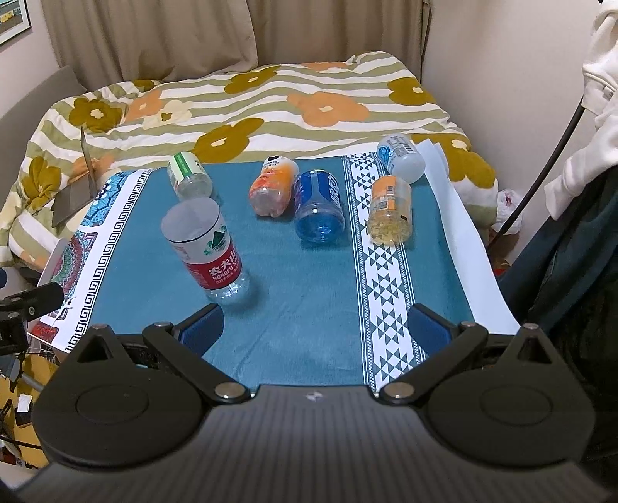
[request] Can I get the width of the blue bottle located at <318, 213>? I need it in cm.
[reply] Best guess: 6.0 cm.
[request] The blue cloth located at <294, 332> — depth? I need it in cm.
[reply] That's 32.0 cm.
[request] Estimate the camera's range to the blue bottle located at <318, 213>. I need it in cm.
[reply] It's roughly 35.5 cm from the lens.
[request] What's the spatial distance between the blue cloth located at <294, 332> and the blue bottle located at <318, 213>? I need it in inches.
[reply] Roughly 5.7 in.
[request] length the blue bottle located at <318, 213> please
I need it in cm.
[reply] Best guess, 10.1 cm.
